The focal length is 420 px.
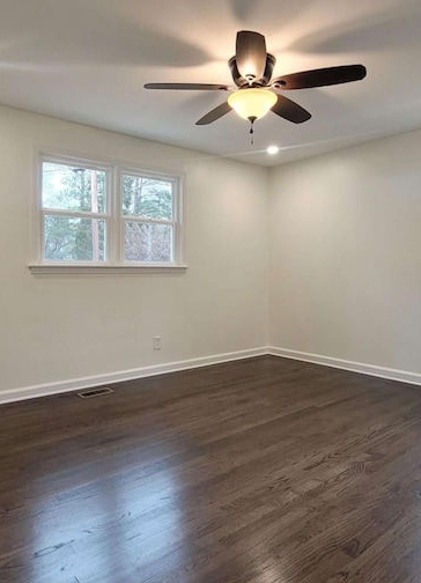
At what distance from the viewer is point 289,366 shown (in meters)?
5.40

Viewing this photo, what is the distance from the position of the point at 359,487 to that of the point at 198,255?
3.44 m

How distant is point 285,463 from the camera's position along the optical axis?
107 inches

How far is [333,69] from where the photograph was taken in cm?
230

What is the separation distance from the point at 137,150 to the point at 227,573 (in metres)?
4.11

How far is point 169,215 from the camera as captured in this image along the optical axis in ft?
16.7

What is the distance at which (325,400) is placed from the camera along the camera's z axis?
3958 mm

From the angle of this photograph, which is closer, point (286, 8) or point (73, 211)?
point (286, 8)

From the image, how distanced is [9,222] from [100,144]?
1.27m

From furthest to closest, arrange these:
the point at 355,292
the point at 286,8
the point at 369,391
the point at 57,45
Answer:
the point at 355,292 > the point at 369,391 > the point at 57,45 > the point at 286,8

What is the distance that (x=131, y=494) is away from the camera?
2.37m

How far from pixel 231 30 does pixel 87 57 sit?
1.09 meters

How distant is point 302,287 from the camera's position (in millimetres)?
5673

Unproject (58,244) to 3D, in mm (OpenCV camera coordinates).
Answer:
(-1533, -488, 4251)

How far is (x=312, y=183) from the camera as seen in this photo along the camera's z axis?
17.9ft

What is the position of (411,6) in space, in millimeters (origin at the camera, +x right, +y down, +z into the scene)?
(1142, -1624, 2282)

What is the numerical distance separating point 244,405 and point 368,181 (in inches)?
117

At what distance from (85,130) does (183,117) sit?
1086 millimetres

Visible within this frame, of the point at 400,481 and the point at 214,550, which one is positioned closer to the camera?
the point at 214,550

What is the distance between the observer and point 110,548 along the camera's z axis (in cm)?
193

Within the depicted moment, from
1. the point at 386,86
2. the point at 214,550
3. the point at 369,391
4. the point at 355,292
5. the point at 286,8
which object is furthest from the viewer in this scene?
the point at 355,292

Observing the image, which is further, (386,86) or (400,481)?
(386,86)

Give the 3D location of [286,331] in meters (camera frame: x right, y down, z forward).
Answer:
(1.08, 0.55, 5.94)
